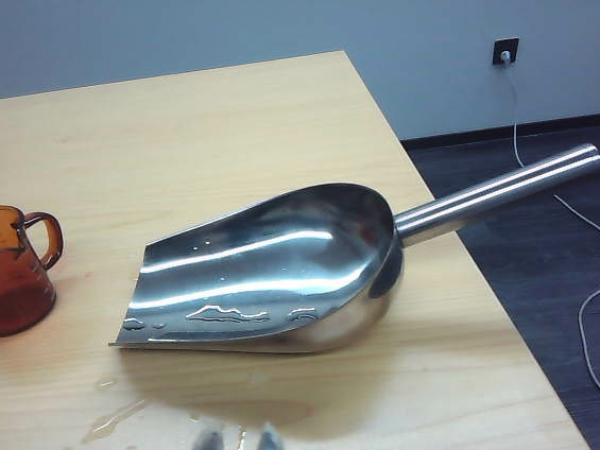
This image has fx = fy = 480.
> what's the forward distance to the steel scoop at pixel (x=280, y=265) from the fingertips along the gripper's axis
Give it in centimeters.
About 18.3 cm along the axis.
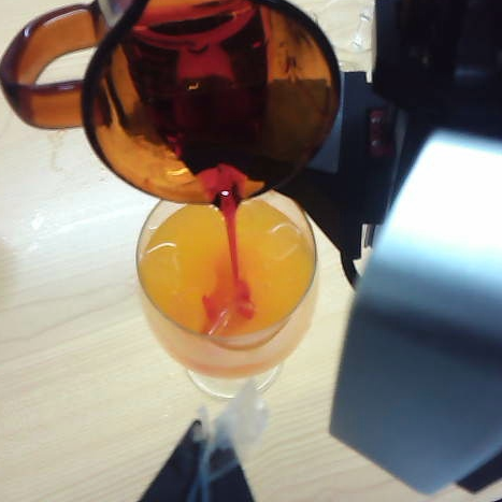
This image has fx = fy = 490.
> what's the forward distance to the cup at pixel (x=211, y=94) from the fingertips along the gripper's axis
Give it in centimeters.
About 6.1 cm along the axis.
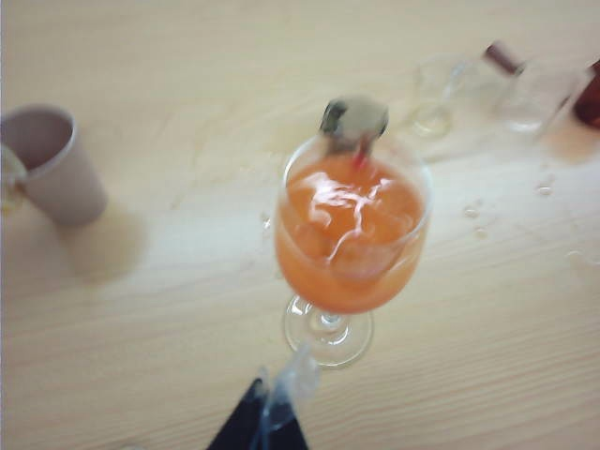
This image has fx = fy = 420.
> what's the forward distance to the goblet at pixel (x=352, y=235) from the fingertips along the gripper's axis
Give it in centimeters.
About 10.2 cm along the axis.
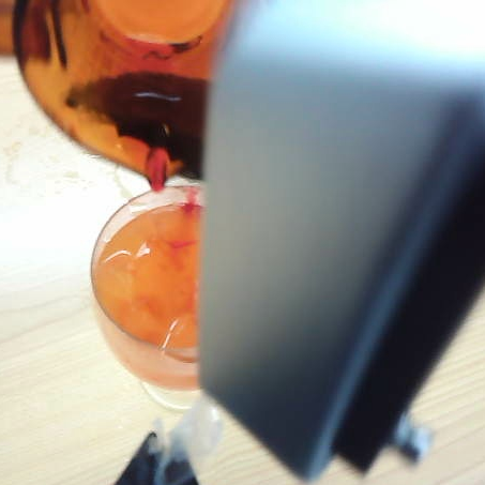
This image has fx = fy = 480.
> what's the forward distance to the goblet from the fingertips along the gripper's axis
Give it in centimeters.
About 9.2 cm along the axis.
